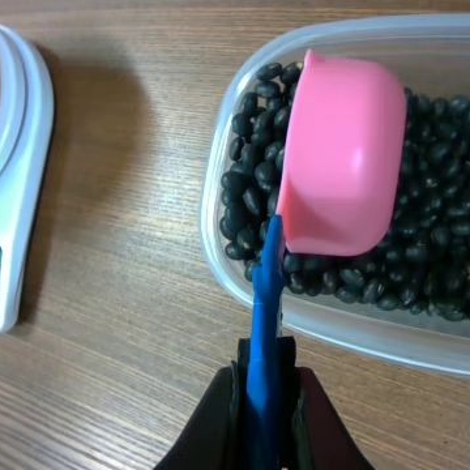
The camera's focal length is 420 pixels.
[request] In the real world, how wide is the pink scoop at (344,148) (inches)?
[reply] Around 1.5 in.
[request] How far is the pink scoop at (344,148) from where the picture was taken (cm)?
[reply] Around 13.3 cm.
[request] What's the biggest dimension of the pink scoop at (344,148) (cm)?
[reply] Around 6.5 cm.
